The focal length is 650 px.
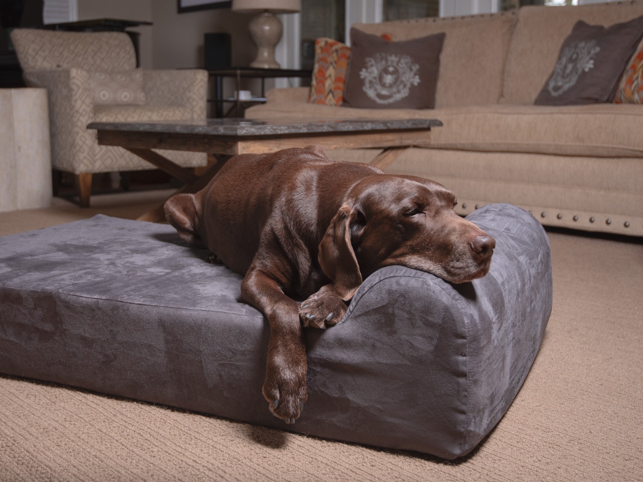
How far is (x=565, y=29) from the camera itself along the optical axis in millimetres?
3878

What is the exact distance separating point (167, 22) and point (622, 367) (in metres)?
6.81

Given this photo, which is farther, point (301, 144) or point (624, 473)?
point (301, 144)

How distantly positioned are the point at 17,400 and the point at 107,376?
216mm

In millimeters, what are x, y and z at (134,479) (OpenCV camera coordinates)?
(-331, 422, 1141)

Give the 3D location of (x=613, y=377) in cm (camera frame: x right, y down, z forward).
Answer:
(71, 33, 159)

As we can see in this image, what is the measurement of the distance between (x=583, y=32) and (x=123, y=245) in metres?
2.96

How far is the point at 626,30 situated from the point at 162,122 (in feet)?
8.02

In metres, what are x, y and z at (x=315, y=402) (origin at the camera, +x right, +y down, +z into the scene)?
(-0.01, 0.31, 1.26)

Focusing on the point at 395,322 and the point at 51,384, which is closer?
the point at 395,322

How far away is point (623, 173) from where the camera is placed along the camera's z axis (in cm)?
294

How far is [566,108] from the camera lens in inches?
125

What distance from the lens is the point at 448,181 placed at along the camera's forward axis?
11.6 ft

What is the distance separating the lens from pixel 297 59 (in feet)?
20.8

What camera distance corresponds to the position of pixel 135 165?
161 inches

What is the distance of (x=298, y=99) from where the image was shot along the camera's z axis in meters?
4.76

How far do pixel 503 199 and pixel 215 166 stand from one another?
147cm

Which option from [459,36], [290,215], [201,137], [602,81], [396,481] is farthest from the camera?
[459,36]

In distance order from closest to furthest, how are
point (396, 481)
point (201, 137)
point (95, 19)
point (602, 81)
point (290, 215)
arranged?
1. point (396, 481)
2. point (290, 215)
3. point (201, 137)
4. point (602, 81)
5. point (95, 19)

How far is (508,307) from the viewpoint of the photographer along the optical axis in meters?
1.29

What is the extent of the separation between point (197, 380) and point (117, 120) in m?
2.97

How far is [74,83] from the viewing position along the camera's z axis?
3.76 meters

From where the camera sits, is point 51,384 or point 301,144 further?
point 301,144
